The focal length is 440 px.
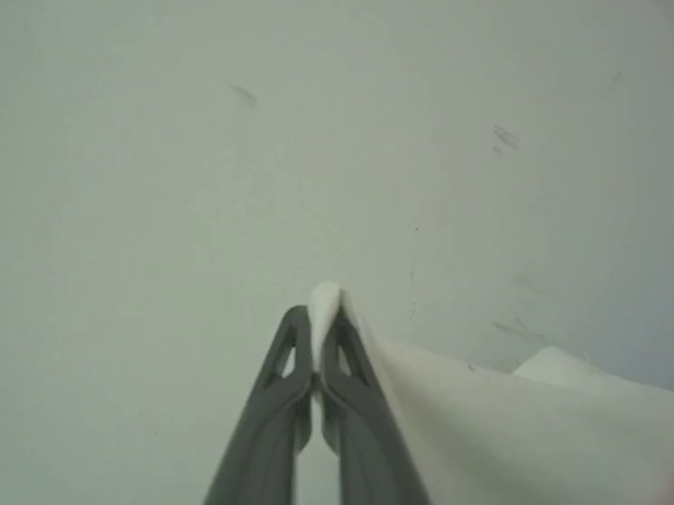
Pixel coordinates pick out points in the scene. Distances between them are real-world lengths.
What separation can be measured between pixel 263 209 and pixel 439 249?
9.7cm

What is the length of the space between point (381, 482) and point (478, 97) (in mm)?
204

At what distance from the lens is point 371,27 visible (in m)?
0.216

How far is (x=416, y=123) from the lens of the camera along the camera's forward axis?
22.0 centimetres

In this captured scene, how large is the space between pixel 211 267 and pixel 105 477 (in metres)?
0.115

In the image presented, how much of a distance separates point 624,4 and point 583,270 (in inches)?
5.55

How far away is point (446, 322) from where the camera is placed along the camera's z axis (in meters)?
0.249

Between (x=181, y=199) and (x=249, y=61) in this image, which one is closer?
(x=249, y=61)

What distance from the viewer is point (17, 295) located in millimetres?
246

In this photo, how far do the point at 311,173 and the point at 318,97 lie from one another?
3.7 centimetres

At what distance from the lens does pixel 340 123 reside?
8.56 inches

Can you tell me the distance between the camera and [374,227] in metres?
0.224

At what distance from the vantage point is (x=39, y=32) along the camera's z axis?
0.776ft

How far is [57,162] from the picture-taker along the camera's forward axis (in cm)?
24.4

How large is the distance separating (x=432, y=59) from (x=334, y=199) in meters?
0.084

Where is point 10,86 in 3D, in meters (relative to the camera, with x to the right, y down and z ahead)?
(-0.181, -0.092, 0.237)

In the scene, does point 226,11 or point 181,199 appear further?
point 181,199

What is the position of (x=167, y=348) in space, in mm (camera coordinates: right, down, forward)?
(-95, 54, 246)

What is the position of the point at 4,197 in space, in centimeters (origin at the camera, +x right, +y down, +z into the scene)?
(-18.9, -3.1, 24.3)

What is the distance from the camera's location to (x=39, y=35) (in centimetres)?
23.7
